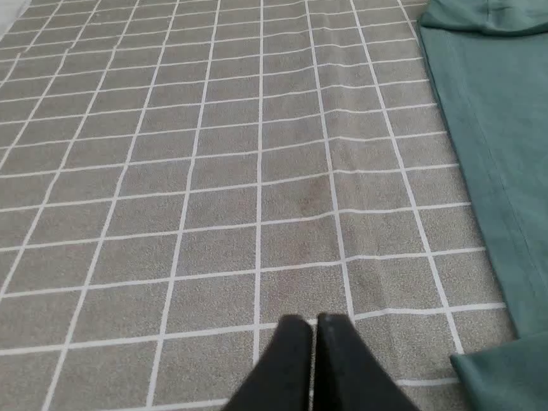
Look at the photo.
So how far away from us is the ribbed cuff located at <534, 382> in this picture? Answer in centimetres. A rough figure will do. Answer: 23 centimetres
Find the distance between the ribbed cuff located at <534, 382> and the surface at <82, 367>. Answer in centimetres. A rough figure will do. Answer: 21 centimetres
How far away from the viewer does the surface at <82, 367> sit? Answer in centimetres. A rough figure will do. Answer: 28 centimetres
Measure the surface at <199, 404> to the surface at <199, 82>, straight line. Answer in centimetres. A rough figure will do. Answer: 32 centimetres
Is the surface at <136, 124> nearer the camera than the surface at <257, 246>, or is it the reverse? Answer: The surface at <257, 246>
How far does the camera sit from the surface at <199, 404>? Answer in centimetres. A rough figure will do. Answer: 26 centimetres
